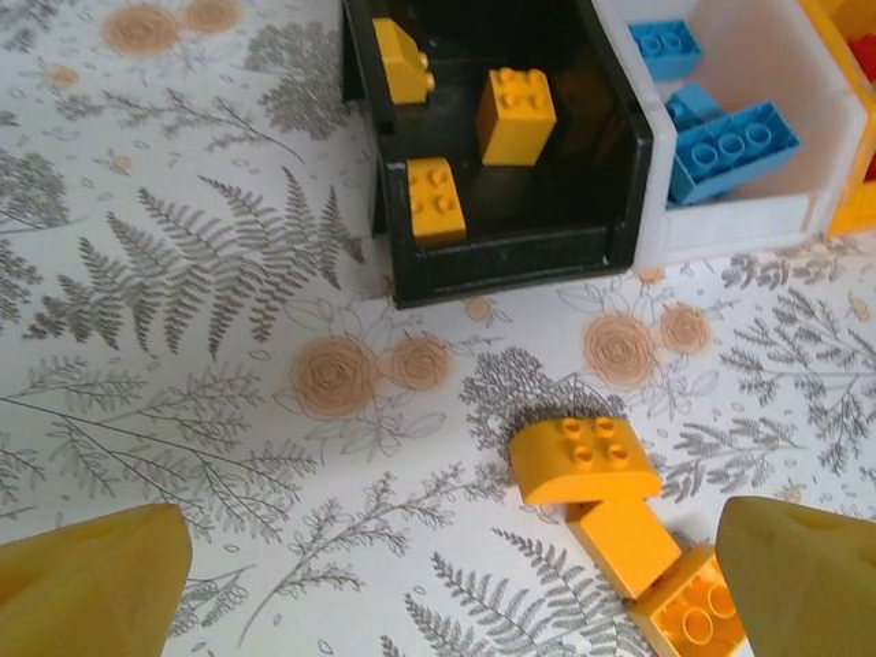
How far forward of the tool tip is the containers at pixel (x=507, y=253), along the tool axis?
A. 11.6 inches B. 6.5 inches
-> B
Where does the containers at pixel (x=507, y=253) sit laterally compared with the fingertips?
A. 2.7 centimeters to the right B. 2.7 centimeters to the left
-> A
